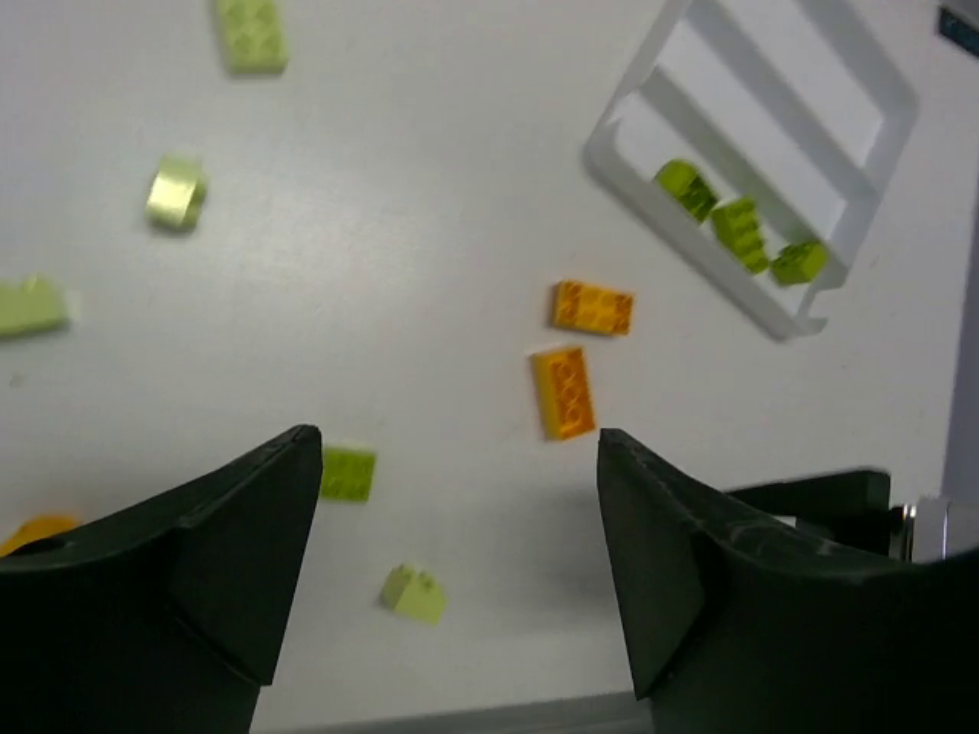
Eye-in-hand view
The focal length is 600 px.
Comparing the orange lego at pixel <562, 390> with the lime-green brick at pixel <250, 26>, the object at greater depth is the orange lego.
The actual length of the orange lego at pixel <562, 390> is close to six centimetres.
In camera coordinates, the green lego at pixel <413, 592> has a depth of thirty-eight centimetres.
